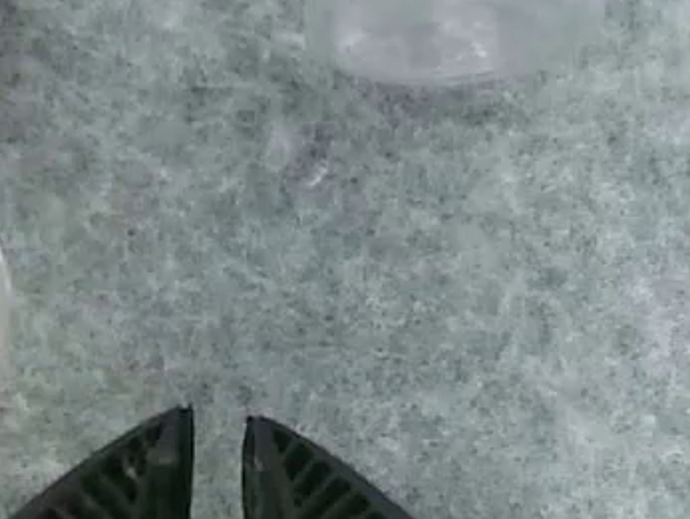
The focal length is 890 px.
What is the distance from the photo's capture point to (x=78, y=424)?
132 millimetres

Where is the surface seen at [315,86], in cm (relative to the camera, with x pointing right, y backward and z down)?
(-0.5, -14.9, -2.8)

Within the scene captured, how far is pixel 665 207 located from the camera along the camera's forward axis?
0.163 m

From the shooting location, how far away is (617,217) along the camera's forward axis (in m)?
0.161

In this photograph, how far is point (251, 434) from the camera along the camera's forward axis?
0.124 m

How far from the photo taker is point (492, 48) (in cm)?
15.8

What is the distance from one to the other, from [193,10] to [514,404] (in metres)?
0.083

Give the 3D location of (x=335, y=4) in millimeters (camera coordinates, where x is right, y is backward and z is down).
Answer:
(-2, -152, -42)

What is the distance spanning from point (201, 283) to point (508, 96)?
62mm

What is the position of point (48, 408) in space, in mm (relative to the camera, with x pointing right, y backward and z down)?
(-44, -131, 22)

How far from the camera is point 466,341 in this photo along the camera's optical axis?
0.150 meters

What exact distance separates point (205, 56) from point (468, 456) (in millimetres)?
78

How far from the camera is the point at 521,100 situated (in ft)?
0.520

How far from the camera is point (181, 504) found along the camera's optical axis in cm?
11.6

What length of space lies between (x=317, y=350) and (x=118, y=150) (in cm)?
4.5

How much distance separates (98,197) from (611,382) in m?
0.091

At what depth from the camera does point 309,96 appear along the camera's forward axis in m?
0.148

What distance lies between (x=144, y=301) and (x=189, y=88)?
0.035 meters
